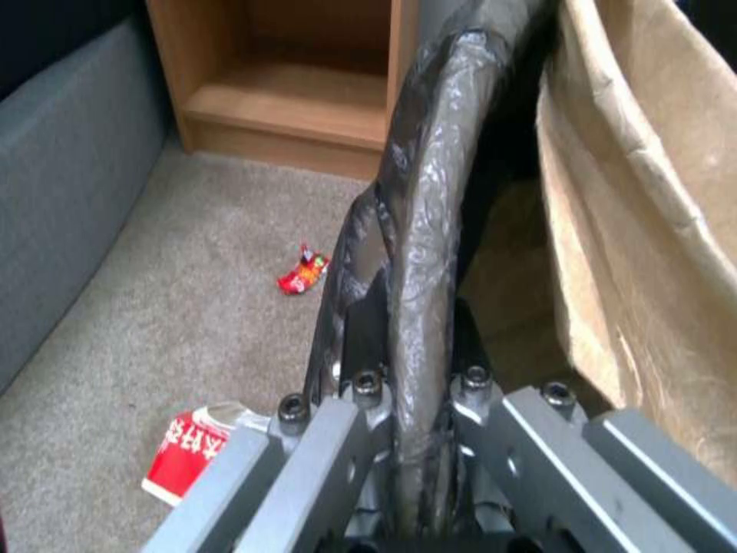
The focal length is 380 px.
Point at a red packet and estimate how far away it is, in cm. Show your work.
Location: (303, 277)
Edges: (288, 294), (317, 253)
Size in the image = sqrt((317 - 288)^2 + (294 - 253)^2) = 50 px
Actual size ≈ 7.1 cm
Depth = focal length * actual size / size in the image = 380 * 7.1 / 50 = 54.0 cm
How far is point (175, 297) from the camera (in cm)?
50.8
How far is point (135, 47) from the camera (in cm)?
57.7
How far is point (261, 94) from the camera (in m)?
0.725
